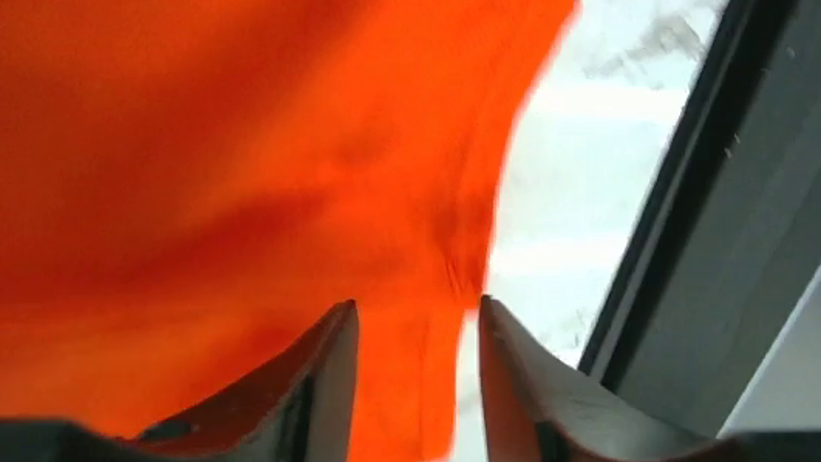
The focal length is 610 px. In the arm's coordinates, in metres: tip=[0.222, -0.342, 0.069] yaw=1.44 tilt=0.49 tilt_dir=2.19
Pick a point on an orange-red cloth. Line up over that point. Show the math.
Orange-red cloth: pixel (207, 125)
Where the gripper would land: (360, 223)
Offset right in the picture: about -0.038 m
Offset up in the picture: about 0.038 m
Picture right, in the arm's axes = (cos(yaw), sin(yaw)) = (cos(1.44), sin(1.44)) = (0.130, 0.991)
Picture up, in the arm's axes = (-sin(yaw), cos(yaw)) = (-0.991, 0.130)
Move = offset right * picture right + offset up * picture up = -0.038 * (0.130, 0.991) + 0.038 * (-0.991, 0.130) = (-0.043, -0.033) m
Goal = tip + move = (0.222, -0.342) + (-0.043, -0.033) = (0.179, -0.375) m
Length of the move = sqrt((-0.043)^2 + (-0.033)^2) = 0.054 m
Lined up to begin with (within 0.02 m)? 0.054 >= 0.02, so no
